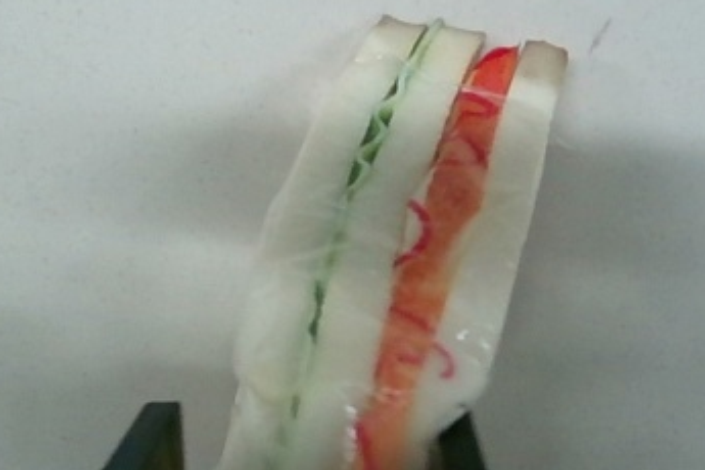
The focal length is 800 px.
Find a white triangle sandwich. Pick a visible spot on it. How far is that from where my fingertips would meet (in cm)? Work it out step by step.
Where the fingertips would meet: at (310, 440), depth ≈ 16.3 cm
White triangle sandwich: at (372, 360), depth ≈ 13.7 cm
Forward = object depth − fingertip depth = 13.7 − 16.3 = -2.6 cm
Right of the fingertips ≈ 1.3 cm
Down from the fingertips ≈ -2.2 cm
Total distance = √(forward² + right² + down²) = √((-2.6)² + 1.3² + (-2.2)²) = 3.6 cm
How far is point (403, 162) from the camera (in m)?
0.152
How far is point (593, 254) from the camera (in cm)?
21.5
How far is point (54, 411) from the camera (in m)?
0.221
